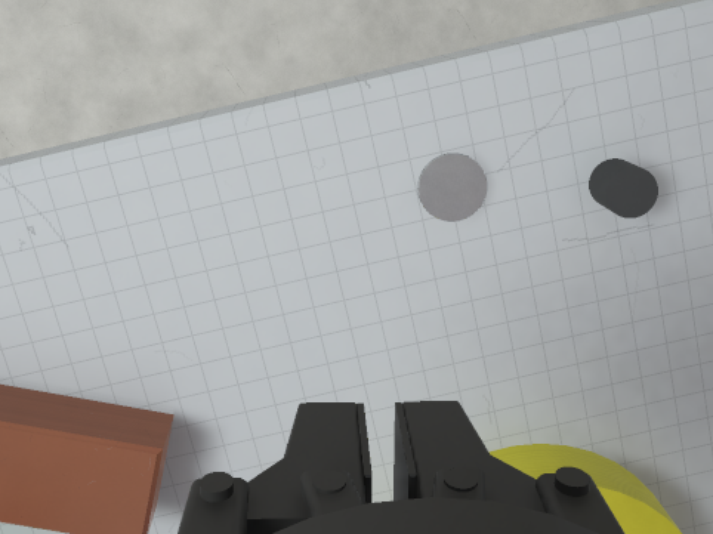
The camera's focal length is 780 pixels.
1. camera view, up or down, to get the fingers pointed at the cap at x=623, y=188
up
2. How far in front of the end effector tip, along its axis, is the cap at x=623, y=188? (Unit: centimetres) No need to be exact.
11 cm
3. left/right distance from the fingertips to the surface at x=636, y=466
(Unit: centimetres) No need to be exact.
10 cm right
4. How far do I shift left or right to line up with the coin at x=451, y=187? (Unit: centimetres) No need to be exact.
3 cm right
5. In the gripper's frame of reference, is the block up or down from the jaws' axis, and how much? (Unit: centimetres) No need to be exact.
6 cm down
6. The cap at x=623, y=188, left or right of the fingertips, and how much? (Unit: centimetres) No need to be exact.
8 cm right
